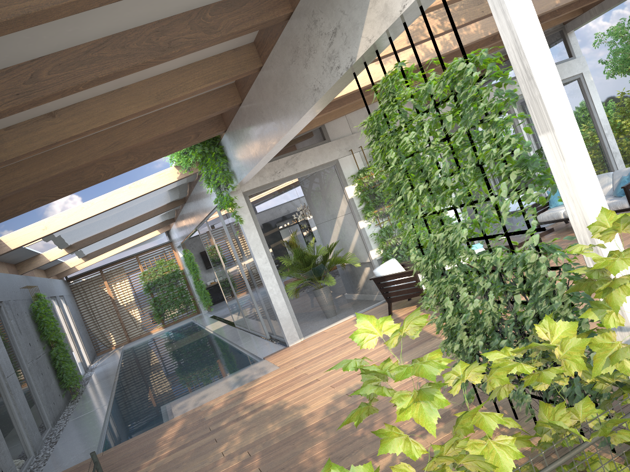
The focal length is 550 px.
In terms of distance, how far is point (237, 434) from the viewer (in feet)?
18.7

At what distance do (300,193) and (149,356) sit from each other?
8.31m

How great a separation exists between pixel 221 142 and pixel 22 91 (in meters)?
4.48

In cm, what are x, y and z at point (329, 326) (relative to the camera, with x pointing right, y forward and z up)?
(24, 924, -154)

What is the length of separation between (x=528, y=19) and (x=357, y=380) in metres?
4.35

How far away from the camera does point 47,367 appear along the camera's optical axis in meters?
11.3

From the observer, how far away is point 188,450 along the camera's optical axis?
19.0 ft

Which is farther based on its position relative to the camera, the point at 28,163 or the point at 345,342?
the point at 345,342

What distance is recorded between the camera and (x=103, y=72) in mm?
3879

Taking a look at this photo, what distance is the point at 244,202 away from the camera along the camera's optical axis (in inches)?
353

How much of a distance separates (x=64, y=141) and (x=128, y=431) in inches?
190

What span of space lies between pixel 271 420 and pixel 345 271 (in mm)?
4094

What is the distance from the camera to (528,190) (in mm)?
2723

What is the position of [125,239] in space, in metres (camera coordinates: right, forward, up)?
(-6.09, 17.55, -0.11)

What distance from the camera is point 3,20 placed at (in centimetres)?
267

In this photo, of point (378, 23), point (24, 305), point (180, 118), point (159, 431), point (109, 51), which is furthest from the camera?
point (24, 305)

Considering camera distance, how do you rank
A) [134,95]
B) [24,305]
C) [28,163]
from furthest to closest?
[24,305] → [28,163] → [134,95]

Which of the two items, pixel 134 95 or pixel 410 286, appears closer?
pixel 134 95

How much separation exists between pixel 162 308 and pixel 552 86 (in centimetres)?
2033

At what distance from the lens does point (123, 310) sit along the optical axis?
2140cm

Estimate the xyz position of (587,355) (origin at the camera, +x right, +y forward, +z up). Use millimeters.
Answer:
(1446, 2892, -634)

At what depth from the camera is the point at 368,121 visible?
3877 millimetres

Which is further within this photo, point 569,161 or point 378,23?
point 378,23
